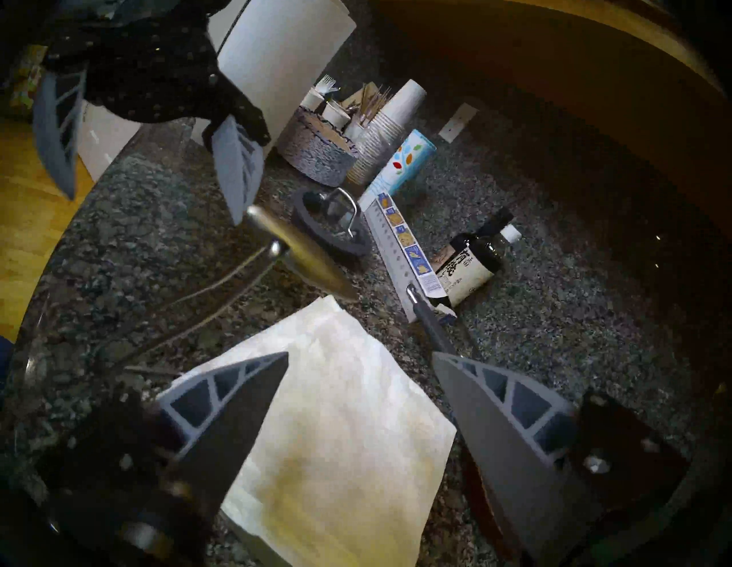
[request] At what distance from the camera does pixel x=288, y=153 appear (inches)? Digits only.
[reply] 21.7
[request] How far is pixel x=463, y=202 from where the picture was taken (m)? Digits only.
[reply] 0.650
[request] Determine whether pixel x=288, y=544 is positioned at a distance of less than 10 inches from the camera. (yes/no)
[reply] Yes.
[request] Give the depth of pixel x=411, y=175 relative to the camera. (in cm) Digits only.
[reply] 61.0
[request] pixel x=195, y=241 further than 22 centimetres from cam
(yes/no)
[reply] Yes.
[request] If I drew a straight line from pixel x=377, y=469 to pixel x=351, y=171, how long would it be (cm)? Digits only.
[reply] 71.7
